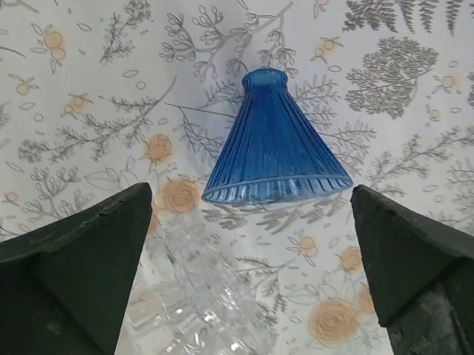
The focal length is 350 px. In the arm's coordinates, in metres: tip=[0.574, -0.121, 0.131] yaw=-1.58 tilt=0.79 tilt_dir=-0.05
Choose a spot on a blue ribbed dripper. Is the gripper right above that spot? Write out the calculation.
Blue ribbed dripper: at (275, 159)
Where the gripper would land: (246, 176)
Offset right in the image: about 0.015 m
Offset up in the image: about 0.009 m
Image right, in the arm's axes = (cos(yaw), sin(yaw)) = (cos(-1.58), sin(-1.58)) = (-0.009, -1.000)
Image up, in the arm's axes = (-sin(yaw), cos(yaw)) = (1.000, -0.009)
Move = offset right * image right + offset up * image up = 0.015 * (-0.009, -1.000) + 0.009 * (1.000, -0.009) = (0.009, -0.015) m
Goal = tip + move = (0.574, -0.121) + (0.009, -0.015) = (0.583, -0.136) m
Length of the move = sqrt(0.009^2 + (-0.015)^2) = 0.017 m
Lined up (within 0.02 m)? 0.017 < 0.02, so yes
